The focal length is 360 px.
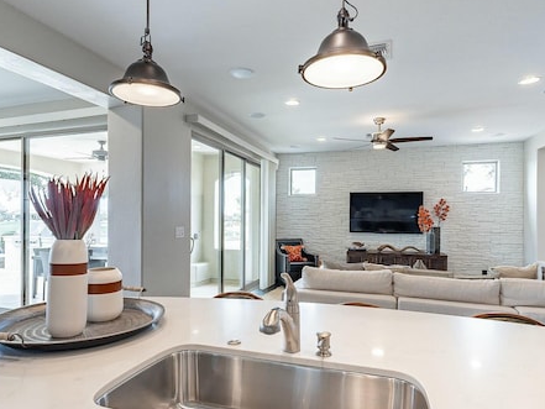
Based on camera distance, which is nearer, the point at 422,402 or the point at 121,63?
the point at 422,402

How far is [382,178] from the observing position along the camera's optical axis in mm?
6951

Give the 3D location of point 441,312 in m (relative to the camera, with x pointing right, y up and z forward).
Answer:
(1.30, -0.83, 2.72)

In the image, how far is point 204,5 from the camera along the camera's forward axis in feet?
7.60

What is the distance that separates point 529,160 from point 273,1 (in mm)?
5713

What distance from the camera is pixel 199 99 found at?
412cm

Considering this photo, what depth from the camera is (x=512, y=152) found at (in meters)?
6.33

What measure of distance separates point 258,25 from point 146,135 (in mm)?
1504

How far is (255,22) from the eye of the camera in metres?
2.53

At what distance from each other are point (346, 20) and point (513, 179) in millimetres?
6250

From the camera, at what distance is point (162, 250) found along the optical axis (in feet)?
11.7

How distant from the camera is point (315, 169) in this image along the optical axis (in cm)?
743

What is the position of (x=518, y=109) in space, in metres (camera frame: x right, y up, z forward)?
(3.06, 1.18, 4.51)

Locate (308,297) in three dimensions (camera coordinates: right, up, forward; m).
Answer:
(0.32, -0.83, 3.14)

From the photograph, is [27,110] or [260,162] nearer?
[27,110]

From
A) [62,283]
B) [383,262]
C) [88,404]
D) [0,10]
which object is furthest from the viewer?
[383,262]

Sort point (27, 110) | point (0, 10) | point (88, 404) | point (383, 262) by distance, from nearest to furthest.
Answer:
point (88, 404)
point (0, 10)
point (27, 110)
point (383, 262)

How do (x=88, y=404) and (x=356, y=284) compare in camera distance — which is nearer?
(x=88, y=404)

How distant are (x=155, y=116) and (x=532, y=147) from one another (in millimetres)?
5905

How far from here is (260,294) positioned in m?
6.30

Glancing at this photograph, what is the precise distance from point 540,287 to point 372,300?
121cm

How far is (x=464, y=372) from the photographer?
3.33 feet

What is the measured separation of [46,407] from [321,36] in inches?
106
